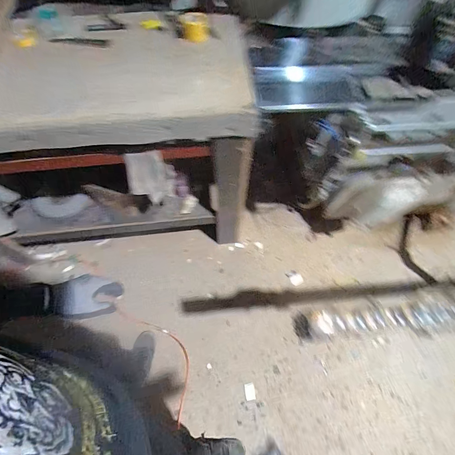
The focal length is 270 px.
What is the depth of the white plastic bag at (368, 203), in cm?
120.1
